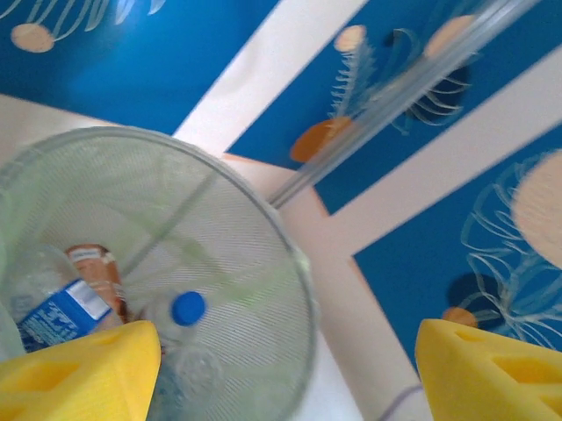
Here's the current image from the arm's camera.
Prompt: A person facing the same way as the camera: which side of the blue-labelled bottle near (55,317) is the blue cap near (188,309) on for them, right or left?
Response: right

Prompt: To pan the camera from the blue cap near (188,309) toward the blue-labelled bottle near (55,317), which way should it not turn, left or right?
Response: right

